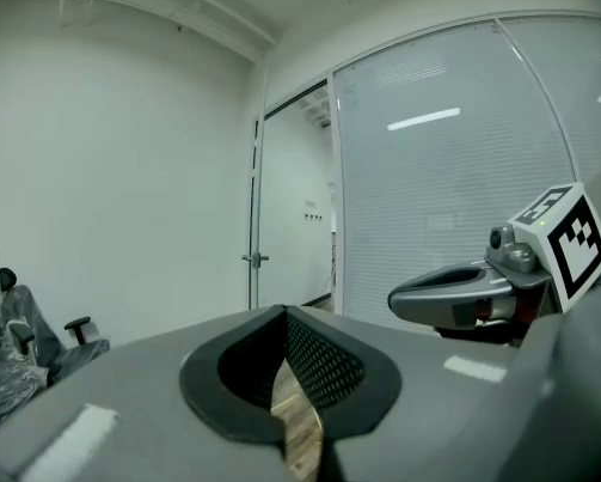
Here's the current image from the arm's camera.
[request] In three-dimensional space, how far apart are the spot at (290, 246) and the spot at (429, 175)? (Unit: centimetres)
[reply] Roughly 98.2 cm.
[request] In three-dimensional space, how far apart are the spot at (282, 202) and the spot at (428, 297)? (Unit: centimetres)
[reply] Roughly 131.1 cm.
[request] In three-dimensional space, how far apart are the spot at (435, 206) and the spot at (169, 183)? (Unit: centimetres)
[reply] Roughly 164.6 cm.
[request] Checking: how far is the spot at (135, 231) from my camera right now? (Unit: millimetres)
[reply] Roughly 932 mm.
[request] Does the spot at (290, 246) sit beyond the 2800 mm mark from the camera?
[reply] No.
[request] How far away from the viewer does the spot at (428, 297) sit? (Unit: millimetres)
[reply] Roughly 126 mm.
